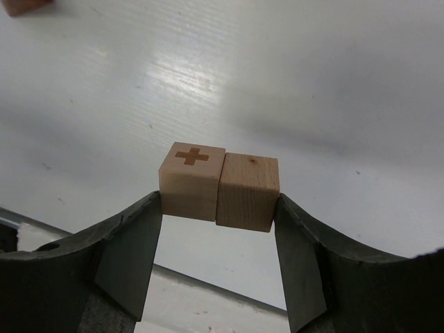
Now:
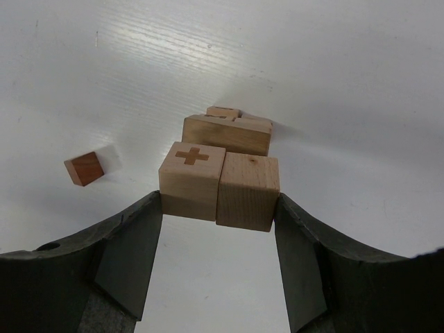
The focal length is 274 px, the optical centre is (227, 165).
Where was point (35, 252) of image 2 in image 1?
on the gripper
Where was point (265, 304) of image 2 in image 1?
hidden
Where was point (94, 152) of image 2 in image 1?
out of view
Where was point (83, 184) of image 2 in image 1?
out of view
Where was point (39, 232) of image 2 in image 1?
out of view
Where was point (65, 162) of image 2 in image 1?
out of view
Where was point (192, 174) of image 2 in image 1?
moved
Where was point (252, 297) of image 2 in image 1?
hidden
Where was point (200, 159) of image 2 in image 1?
moved
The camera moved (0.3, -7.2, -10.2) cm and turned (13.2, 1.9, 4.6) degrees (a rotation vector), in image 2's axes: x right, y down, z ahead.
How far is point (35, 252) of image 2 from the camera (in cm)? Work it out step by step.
Same point in image 1: it moves with the camera, so can't triangulate
Depth by eye ≈ 6.9 cm
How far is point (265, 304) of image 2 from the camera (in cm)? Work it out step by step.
Same point in image 1: hidden, so can't triangulate
Depth by eye ≈ 34.4 cm
